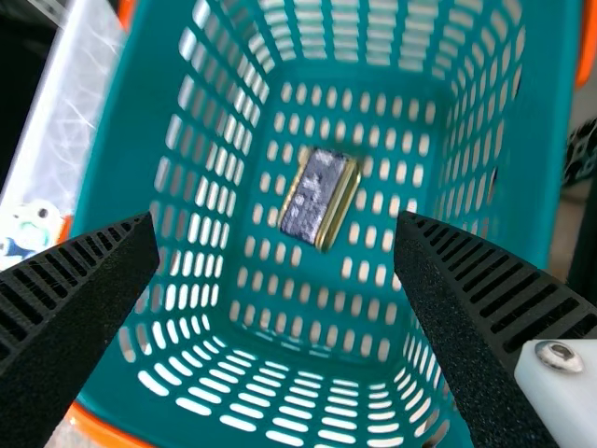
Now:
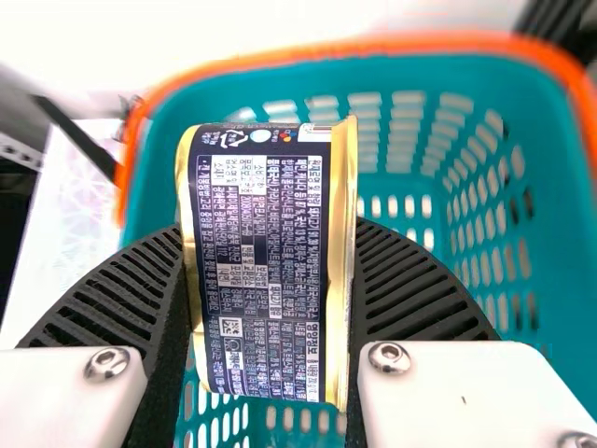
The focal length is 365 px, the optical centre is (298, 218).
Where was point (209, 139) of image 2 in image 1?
moved
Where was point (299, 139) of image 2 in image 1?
moved
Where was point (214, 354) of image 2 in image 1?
moved
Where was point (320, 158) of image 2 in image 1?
moved
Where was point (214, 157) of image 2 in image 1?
out of view
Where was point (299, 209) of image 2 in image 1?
moved
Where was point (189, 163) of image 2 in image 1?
moved
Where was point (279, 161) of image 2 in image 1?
moved
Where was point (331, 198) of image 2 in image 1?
moved
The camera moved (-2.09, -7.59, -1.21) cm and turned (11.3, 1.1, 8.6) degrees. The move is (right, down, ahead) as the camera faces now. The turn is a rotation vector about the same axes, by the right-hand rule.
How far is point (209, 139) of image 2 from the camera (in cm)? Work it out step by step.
In image 1: it moved, so can't triangulate
Depth ≈ 9.8 cm
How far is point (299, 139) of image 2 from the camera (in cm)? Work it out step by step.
In image 1: it moved, so can't triangulate
Depth ≈ 9.5 cm
